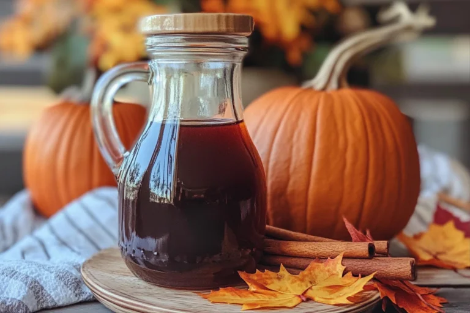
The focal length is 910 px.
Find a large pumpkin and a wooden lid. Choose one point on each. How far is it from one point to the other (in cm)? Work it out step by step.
Large pumpkin: at (338, 150), depth ≈ 64.4 cm
Wooden lid: at (197, 24), depth ≈ 52.8 cm
Gap across the image ≈ 11.9 cm
Depth gap = 64.4 − 52.8 = 11.6 cm
Straight-line distance = √(gap across the image² + depth gap²) = √(11.9² + 11.6²) = 16.6 cm
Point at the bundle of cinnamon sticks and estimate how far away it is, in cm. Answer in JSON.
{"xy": [327, 247], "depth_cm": 57.5}
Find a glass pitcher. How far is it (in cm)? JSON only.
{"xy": [187, 155], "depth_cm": 54.3}
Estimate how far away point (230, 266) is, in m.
0.554
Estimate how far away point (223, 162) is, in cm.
54.6
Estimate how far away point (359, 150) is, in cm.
64.5
